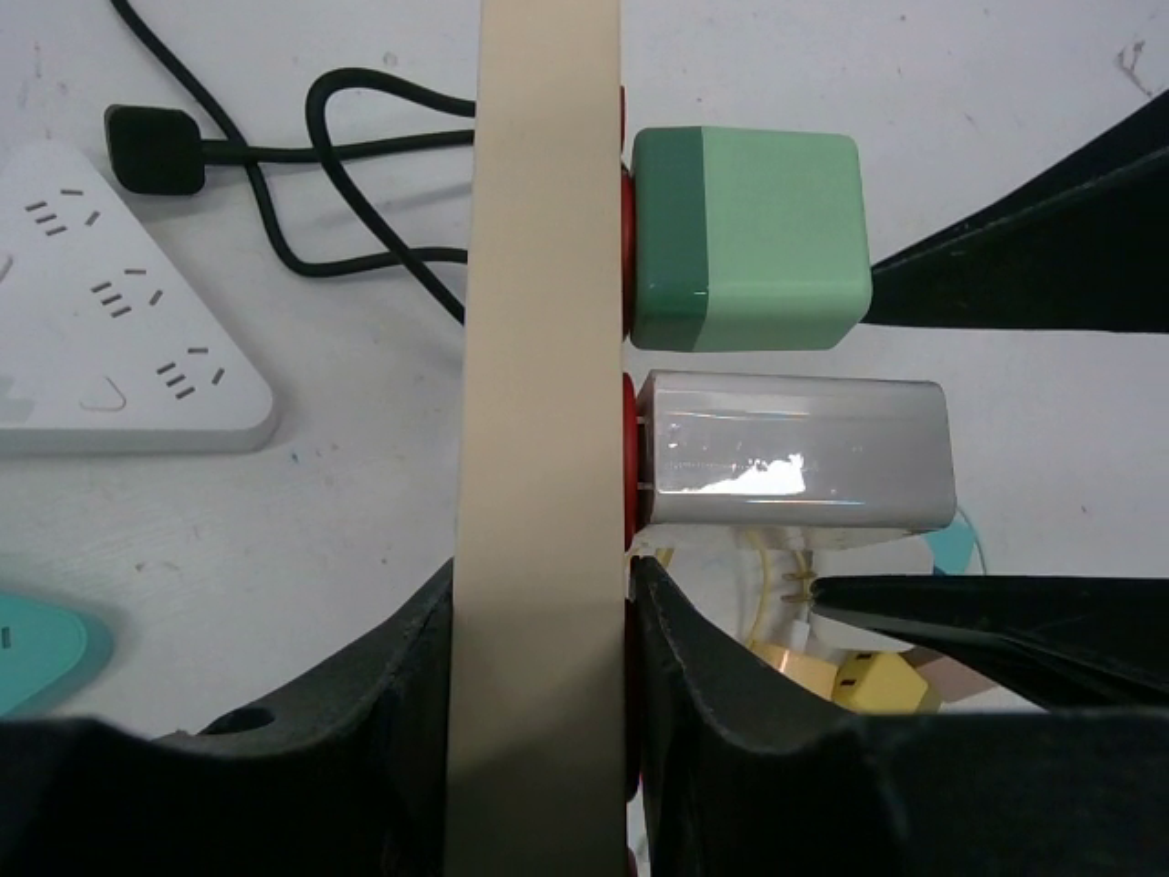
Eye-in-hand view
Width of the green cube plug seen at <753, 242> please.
about 4.4 centimeters
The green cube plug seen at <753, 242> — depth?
about 13.2 centimeters
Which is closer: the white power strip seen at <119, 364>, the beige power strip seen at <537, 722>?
the beige power strip
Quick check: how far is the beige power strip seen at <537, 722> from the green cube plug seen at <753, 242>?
about 9.2 centimeters
